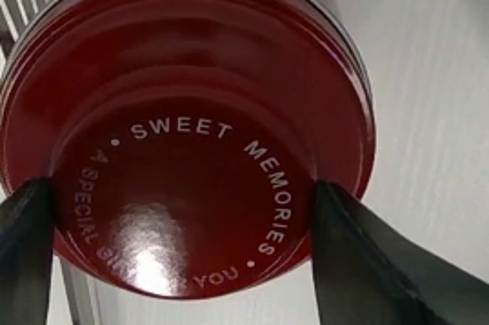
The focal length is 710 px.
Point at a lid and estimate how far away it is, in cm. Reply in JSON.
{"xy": [182, 97], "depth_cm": 13.1}
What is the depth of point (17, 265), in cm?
11.0
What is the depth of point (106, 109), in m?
0.134
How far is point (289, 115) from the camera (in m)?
0.140
